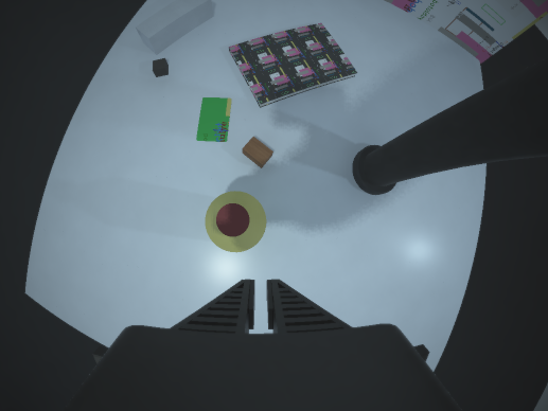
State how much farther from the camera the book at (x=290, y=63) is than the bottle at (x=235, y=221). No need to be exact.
21 cm
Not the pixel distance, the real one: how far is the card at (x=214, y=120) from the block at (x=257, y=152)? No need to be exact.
10 cm
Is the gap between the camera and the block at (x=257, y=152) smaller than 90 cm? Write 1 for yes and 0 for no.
1
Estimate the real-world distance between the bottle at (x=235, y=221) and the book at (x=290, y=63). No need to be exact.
36 cm
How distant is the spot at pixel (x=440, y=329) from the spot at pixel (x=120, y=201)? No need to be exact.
70 cm
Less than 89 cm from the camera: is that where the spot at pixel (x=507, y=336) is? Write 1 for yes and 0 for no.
0
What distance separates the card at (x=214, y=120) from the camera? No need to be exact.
42 cm
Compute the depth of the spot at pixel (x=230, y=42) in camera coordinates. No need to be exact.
44 cm
